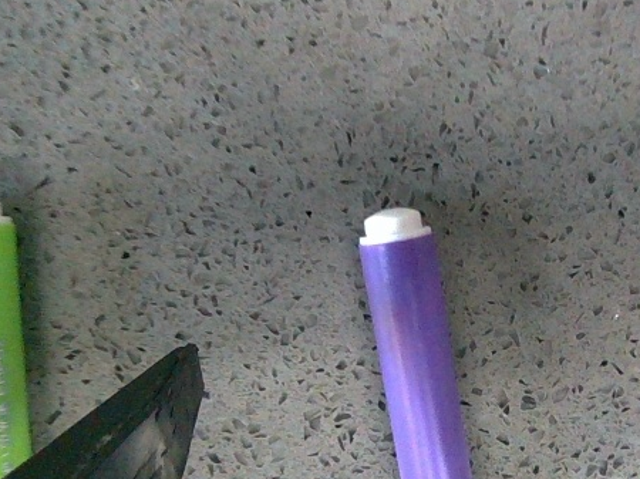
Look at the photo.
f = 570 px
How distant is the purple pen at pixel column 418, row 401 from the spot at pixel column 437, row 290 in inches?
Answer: 1 inch.
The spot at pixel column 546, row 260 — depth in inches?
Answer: 5 inches.
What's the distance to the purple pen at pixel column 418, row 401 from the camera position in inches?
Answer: 5 inches.
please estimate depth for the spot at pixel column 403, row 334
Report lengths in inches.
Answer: 5 inches.
